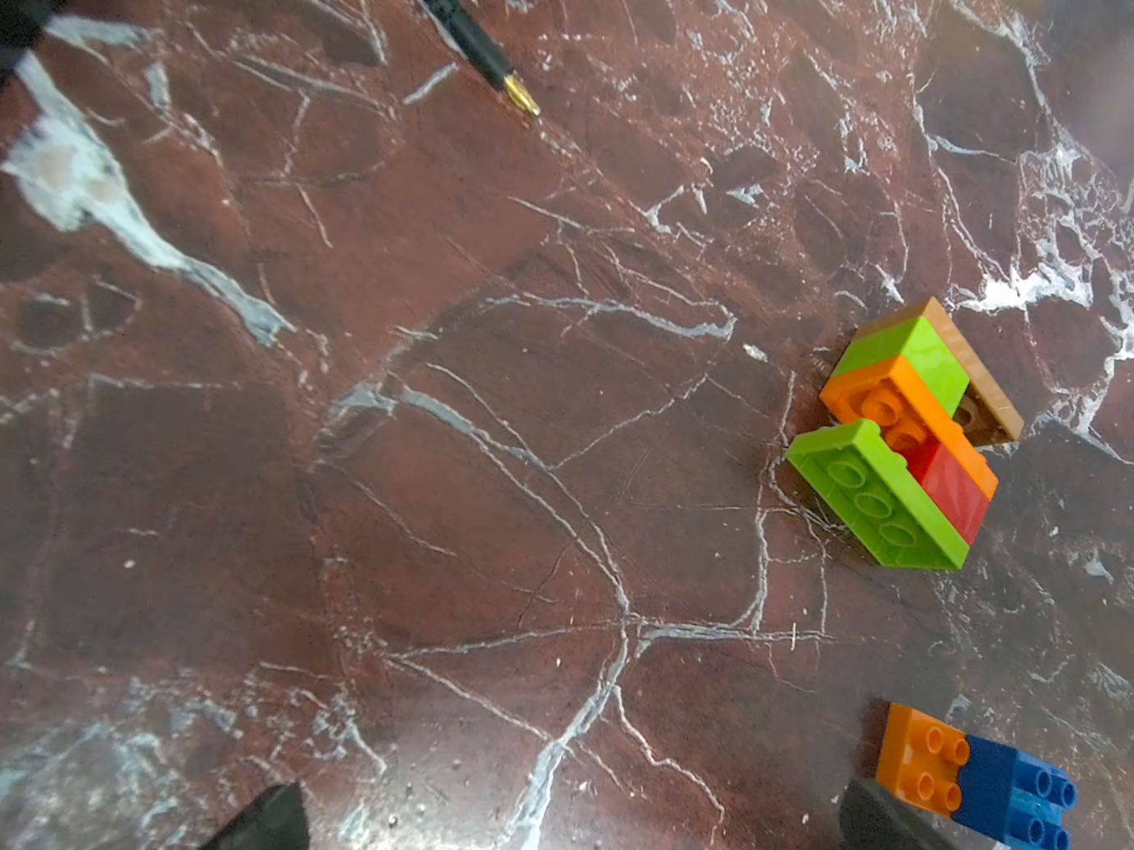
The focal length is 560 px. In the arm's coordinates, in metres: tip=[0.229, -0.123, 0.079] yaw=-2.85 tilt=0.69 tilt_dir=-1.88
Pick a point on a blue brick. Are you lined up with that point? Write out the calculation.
Blue brick: pixel (1020, 795)
Going straight down, the gripper lands at: (467, 703)
Error right in the picture: about 0.198 m
Error up in the picture: about -0.044 m
Picture right, in the arm's axes = (cos(yaw), sin(yaw)) = (cos(-2.85), sin(-2.85)) = (-0.958, -0.287)
Picture up, in the arm's axes = (-sin(yaw), cos(yaw)) = (0.287, -0.958)
Move = error right * picture right + error up * picture up = 0.198 * (-0.958, -0.287) + (-0.044) * (0.287, -0.958) = (-0.202, -0.015) m
New position = tip + move = (0.229, -0.123) + (-0.202, -0.015) = (0.027, -0.138) m
Length of the move = sqrt((-0.202)^2 + (-0.015)^2) = 0.203 m
Lined up (within 0.02 m)? 0.203 >= 0.02, so no
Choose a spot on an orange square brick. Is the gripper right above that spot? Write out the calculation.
Orange square brick: pixel (927, 747)
Going straight down, the gripper lands at: (467, 703)
Error right in the picture: about 0.169 m
Error up in the picture: about -0.028 m
Picture right, in the arm's axes = (cos(yaw), sin(yaw)) = (cos(-2.85), sin(-2.85)) = (-0.958, -0.287)
Picture up, in the arm's axes = (-sin(yaw), cos(yaw)) = (0.287, -0.958)
Move = error right * picture right + error up * picture up = 0.169 * (-0.958, -0.287) + (-0.028) * (0.287, -0.958) = (-0.170, -0.022) m
New position = tip + move = (0.229, -0.123) + (-0.170, -0.022) = (0.059, -0.145) m
Length of the move = sqrt((-0.170)^2 + (-0.022)^2) = 0.171 m
Lined up (within 0.02 m)? 0.171 >= 0.02, so no
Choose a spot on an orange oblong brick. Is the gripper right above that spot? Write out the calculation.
Orange oblong brick: pixel (882, 393)
Going straight down, the gripper lands at: (467, 703)
Error right in the picture: about 0.145 m
Error up in the picture: about 0.093 m
Picture right, in the arm's axes = (cos(yaw), sin(yaw)) = (cos(-2.85), sin(-2.85)) = (-0.958, -0.287)
Picture up, in the arm's axes = (-sin(yaw), cos(yaw)) = (0.287, -0.958)
Move = error right * picture right + error up * picture up = 0.145 * (-0.958, -0.287) + 0.093 * (0.287, -0.958) = (-0.112, -0.131) m
New position = tip + move = (0.229, -0.123) + (-0.112, -0.131) = (0.117, -0.254) m
Length of the move = sqrt((-0.112)^2 + (-0.131)^2) = 0.172 m
Lined up (within 0.02 m)? 0.172 >= 0.02, so no
